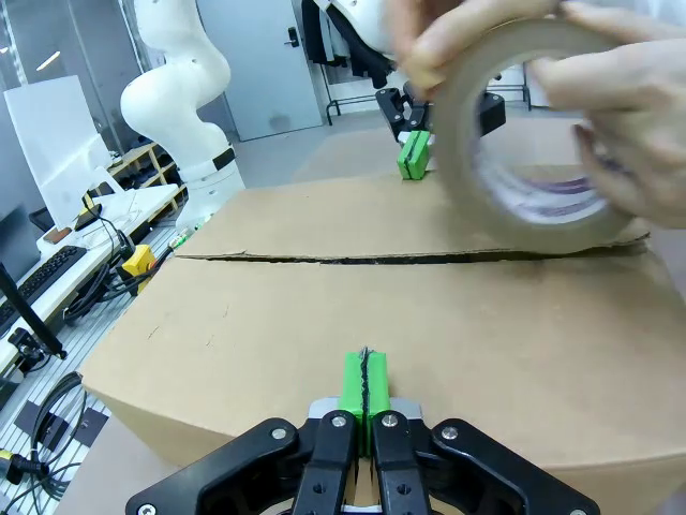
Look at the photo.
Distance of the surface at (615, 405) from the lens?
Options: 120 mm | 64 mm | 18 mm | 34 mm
120 mm
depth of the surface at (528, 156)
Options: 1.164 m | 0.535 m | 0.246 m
0.535 m
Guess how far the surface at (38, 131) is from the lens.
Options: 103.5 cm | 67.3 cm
67.3 cm
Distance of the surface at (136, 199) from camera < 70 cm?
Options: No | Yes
No
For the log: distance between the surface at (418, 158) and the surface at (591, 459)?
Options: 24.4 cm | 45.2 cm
24.4 cm
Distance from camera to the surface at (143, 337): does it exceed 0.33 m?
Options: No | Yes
No
